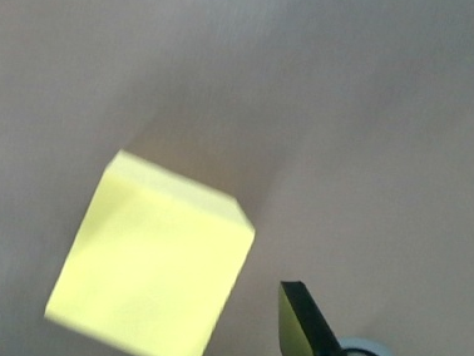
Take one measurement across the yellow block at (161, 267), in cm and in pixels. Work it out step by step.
True size ≈ 6.1 cm
Edges: (79, 232), (227, 295)
Apparent size = √((227 - 79)² + (295 - 232)²) = 161 px
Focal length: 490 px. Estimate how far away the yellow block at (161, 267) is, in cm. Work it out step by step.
Depth = focal length × true size / apparent size = 490 × 6.1 / 161 = 18.6 cm
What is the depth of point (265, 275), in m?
0.243
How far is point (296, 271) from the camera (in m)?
0.243
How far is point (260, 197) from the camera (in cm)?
24.2
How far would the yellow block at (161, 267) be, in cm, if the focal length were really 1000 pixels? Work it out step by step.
Depth = focal length × true size / apparent size = 1000 × 6.1 / 161 = 37.9 cm
